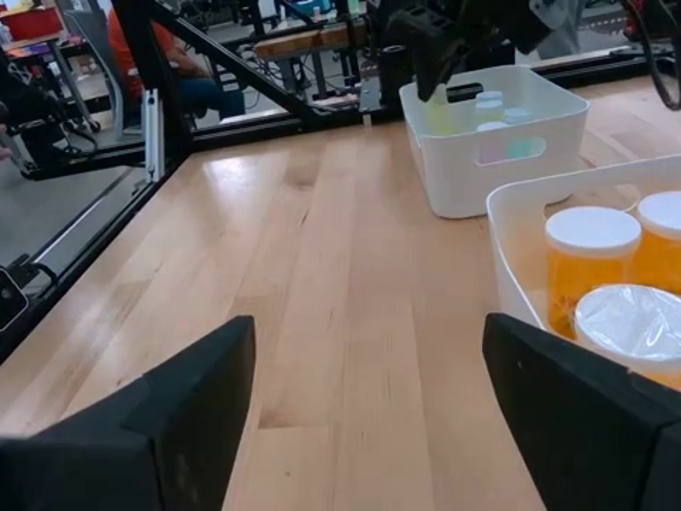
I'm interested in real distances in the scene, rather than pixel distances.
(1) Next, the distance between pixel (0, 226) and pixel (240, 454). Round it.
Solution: 304 cm
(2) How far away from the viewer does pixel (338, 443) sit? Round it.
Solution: 25 cm
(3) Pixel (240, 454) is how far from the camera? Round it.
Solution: 25 cm
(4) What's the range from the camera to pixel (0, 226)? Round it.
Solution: 261 cm
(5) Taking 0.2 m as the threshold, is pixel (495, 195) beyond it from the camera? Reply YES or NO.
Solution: YES
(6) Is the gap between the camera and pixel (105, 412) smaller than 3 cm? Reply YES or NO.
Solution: NO
